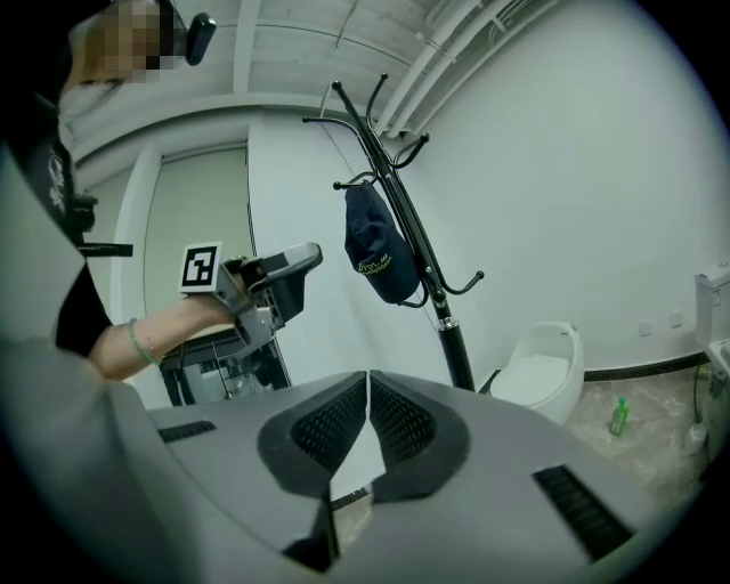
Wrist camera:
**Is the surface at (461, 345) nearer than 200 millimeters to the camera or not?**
No.

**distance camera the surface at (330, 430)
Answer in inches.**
The surface at (330, 430) sits about 2.8 inches away.

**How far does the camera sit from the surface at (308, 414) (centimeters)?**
Depth: 6.1 centimeters.

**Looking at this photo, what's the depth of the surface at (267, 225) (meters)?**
Somewhere near 0.801 meters.

